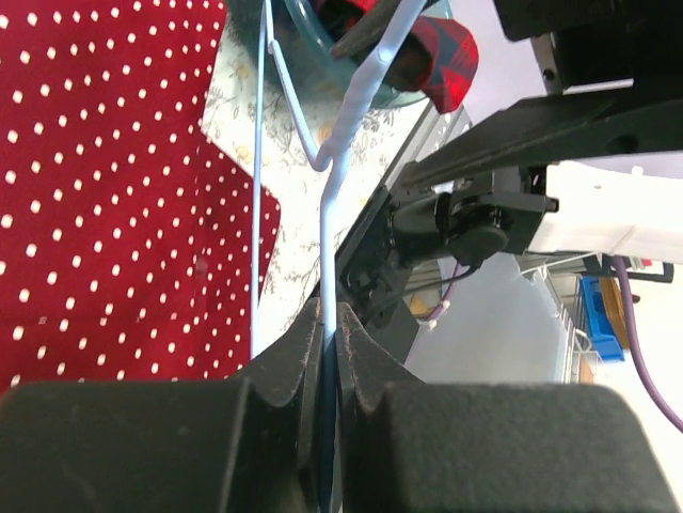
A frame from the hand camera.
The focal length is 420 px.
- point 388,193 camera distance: 437 mm
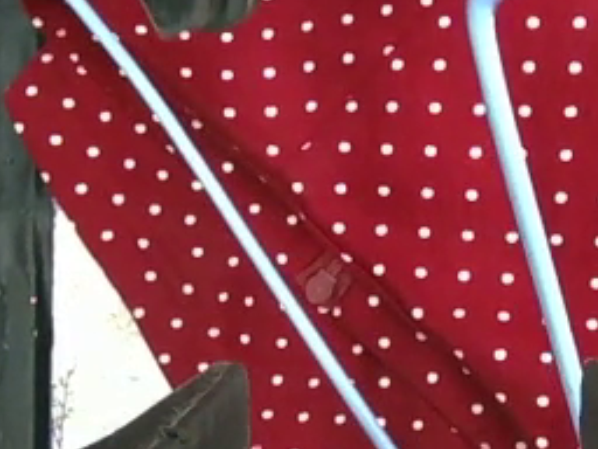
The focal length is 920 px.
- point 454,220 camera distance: 261 mm
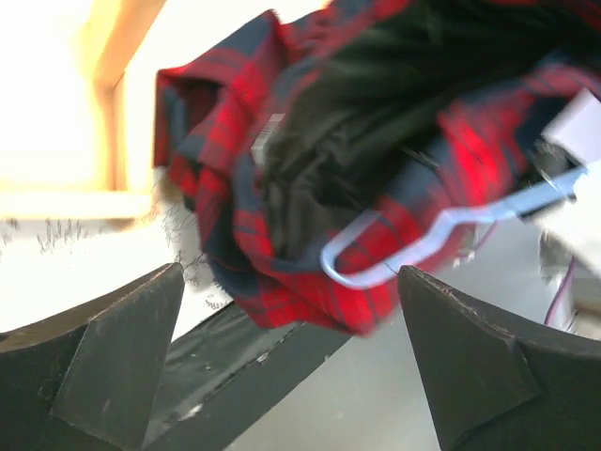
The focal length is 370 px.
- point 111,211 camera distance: 232 mm
